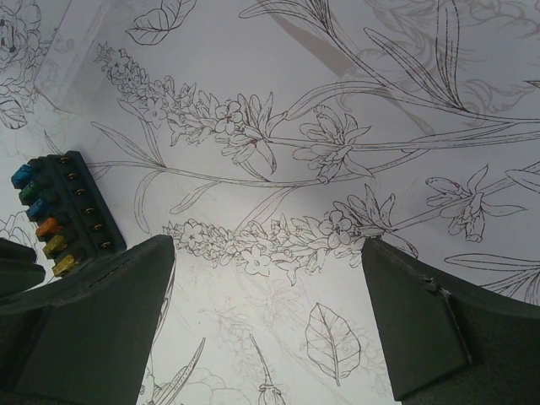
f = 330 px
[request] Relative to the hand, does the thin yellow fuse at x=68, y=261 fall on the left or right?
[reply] Left
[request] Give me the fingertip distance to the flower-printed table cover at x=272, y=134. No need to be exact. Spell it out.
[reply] Nine centimetres
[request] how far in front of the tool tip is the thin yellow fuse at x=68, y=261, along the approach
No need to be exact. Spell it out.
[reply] Three centimetres
